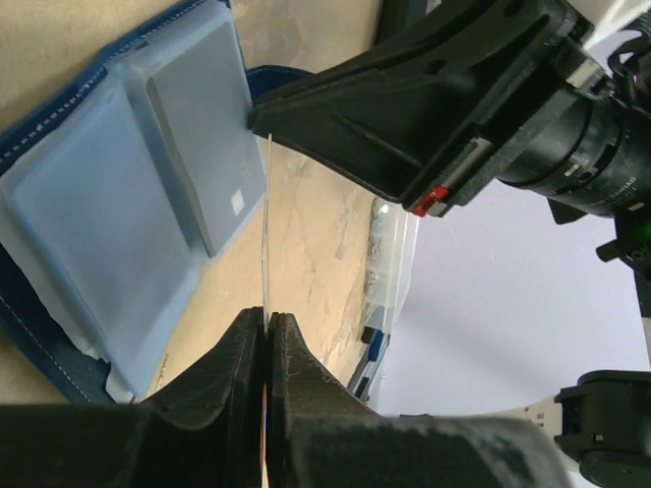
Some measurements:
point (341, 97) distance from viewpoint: 19 cm
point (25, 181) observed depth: 10 cm
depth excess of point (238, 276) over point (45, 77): 14 cm
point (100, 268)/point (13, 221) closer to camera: Point (13, 221)
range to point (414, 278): 87 cm
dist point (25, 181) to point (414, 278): 81 cm
